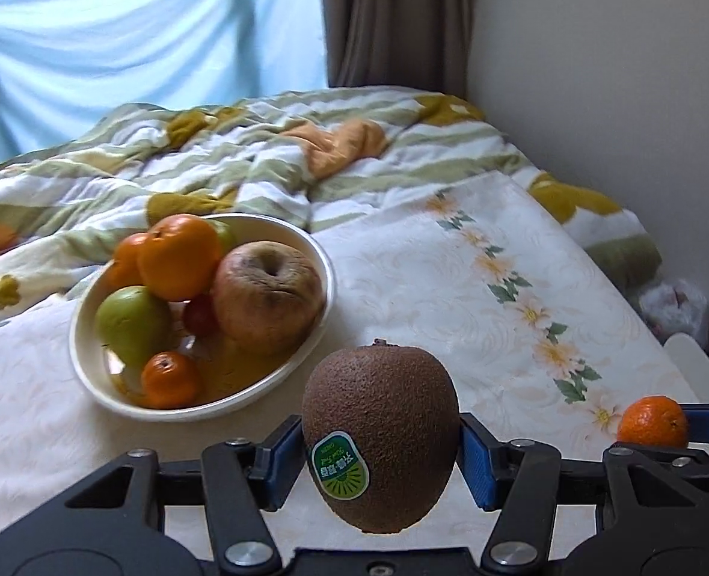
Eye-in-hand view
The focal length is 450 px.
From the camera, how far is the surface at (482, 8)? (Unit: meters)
1.079 meters
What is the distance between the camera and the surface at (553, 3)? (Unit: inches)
31.9 inches
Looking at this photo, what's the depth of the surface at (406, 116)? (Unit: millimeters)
1005 millimeters
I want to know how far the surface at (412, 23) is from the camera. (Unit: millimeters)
1227 millimeters
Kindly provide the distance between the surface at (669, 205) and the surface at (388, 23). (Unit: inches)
38.4 inches
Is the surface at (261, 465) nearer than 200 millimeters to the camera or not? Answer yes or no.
Yes
